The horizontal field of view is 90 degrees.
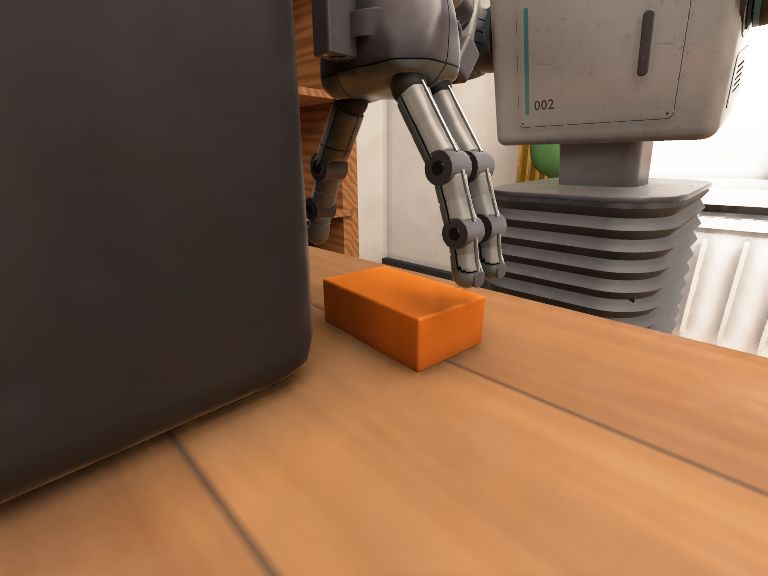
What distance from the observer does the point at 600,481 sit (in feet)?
0.48

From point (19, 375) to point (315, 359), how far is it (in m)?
0.14

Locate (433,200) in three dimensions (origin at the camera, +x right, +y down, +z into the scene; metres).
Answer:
(0.358, -0.633, 2.800)

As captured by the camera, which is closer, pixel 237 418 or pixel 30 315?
pixel 30 315

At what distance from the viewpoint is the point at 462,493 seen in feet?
0.46

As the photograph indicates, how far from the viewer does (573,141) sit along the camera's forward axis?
682 mm

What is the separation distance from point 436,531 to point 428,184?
281.5cm

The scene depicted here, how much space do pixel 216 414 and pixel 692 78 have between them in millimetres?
709

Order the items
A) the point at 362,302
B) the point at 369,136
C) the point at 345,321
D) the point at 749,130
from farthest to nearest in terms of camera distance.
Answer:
the point at 369,136
the point at 749,130
the point at 345,321
the point at 362,302

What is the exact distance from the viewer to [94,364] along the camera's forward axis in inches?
5.22

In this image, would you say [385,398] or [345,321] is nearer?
[385,398]

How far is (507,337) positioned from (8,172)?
0.25m

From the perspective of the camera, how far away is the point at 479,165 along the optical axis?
20.4 centimetres

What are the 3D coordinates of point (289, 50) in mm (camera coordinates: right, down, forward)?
(-39, -99, 161)

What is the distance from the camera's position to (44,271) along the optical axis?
0.12 metres

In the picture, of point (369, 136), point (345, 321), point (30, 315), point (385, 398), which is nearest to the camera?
point (30, 315)

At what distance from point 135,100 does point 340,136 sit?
149 millimetres

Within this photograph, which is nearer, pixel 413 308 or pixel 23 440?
pixel 23 440

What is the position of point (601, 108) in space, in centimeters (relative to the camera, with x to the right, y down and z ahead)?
(35.1, -29.0, 62.4)

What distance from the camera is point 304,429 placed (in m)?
0.17

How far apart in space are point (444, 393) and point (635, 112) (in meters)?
0.62

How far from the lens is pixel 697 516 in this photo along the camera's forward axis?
0.13 meters

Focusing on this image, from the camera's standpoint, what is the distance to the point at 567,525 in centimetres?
12.8
